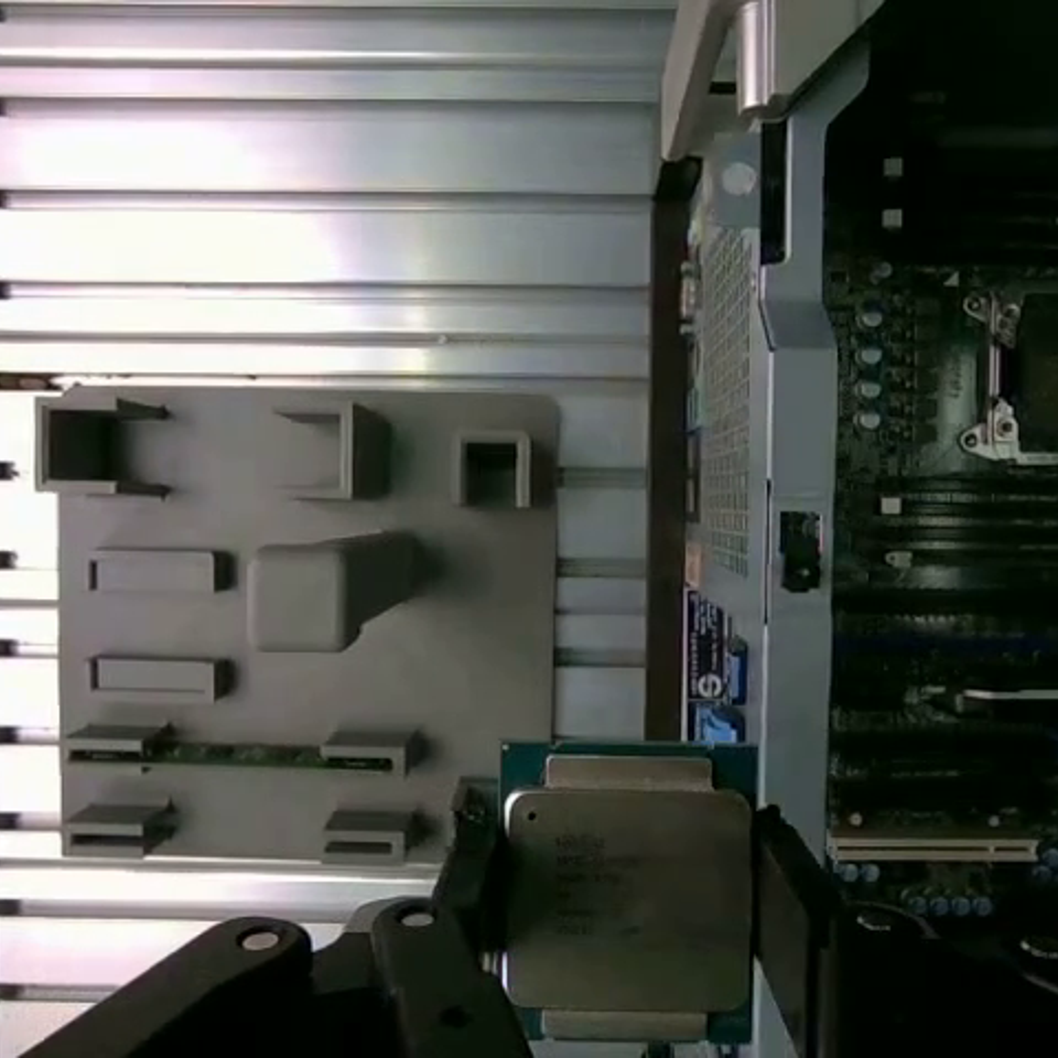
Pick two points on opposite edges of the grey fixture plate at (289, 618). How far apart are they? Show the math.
Physical size: about 21.5 cm
Opposite edges: (63, 621), (553, 628)
Size in the image = sqrt((553 - 63)^2 + (628 - 621)^2) = 490 px
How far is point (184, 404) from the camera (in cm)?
37.7
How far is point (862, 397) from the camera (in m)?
0.36
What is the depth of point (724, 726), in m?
0.25
